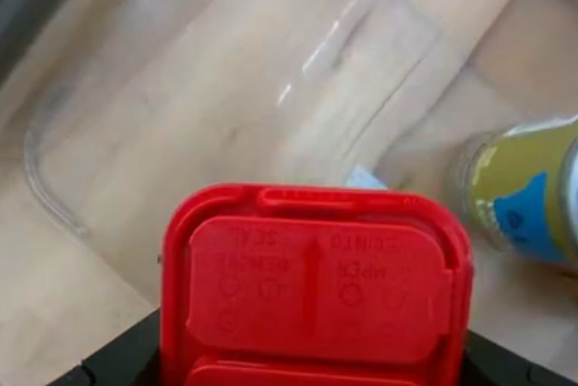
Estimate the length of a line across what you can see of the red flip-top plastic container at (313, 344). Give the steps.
Actual size ~ 4.6 cm
Edges: (161, 343), (463, 343)
Size in pixels = 463 - 161 = 302 px
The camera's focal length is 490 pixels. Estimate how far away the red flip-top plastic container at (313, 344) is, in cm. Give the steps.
Distance from the camera = focal length * actual size / size in pixels = 490 * 4.6 / 302 = 7.5 cm
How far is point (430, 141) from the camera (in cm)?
18.0
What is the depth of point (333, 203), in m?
0.072
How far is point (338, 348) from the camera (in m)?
0.072
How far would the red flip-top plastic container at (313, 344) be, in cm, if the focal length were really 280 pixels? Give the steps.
Distance from the camera = focal length * actual size / size in pixels = 280 * 4.6 / 302 = 4.3 cm
